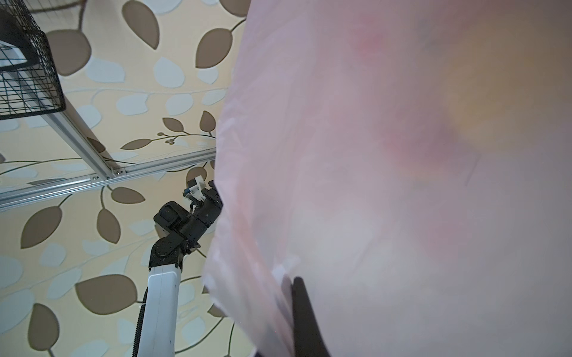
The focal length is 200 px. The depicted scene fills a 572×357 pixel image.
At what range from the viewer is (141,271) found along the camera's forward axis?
0.608m

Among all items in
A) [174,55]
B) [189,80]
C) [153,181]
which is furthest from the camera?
[153,181]

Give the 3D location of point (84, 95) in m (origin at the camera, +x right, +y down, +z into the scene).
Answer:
(-0.444, -0.157, 0.425)

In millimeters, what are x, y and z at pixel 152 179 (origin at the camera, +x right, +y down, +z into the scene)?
(-506, 19, 721)

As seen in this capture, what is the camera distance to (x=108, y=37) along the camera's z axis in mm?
362

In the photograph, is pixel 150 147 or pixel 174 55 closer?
pixel 174 55

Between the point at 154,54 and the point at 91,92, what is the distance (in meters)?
0.157

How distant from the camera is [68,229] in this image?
0.586 metres

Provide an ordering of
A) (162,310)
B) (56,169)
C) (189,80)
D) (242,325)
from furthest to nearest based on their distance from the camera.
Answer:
1. (56,169)
2. (189,80)
3. (162,310)
4. (242,325)

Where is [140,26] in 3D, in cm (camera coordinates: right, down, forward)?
(-28.3, -25.6, 37.0)

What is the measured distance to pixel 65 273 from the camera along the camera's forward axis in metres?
0.548

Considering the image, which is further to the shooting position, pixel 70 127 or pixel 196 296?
pixel 196 296

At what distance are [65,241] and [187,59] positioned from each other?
0.606 meters

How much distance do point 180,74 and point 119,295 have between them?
1.982 ft

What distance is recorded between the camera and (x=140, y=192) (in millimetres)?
693

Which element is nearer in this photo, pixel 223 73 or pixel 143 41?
pixel 143 41

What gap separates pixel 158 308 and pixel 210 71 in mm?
512

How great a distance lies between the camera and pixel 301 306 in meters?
0.069

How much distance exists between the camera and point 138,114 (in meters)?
0.523

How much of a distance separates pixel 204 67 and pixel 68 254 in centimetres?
62.6

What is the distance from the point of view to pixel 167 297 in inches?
15.89

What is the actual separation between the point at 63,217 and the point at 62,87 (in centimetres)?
41.2

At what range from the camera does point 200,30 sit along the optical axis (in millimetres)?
420
